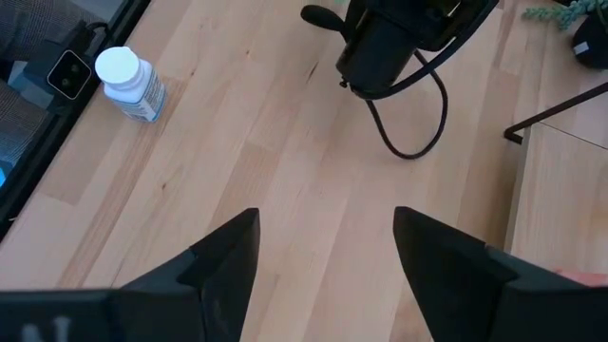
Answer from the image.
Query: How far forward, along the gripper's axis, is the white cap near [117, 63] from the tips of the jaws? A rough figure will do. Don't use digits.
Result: Two hundred eighteen millimetres.
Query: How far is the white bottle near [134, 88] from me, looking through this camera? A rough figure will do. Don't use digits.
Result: Three hundred ten millimetres.
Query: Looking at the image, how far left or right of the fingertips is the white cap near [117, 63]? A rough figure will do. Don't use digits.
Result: One hundred eighty-nine millimetres to the left.
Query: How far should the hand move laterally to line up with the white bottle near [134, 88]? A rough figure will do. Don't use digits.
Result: One hundred seventy-nine millimetres to the left.
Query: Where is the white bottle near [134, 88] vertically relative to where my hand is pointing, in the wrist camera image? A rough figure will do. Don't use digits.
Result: Twenty-three millimetres up.
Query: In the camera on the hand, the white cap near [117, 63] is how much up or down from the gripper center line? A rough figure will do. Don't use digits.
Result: Forty-eight millimetres up.
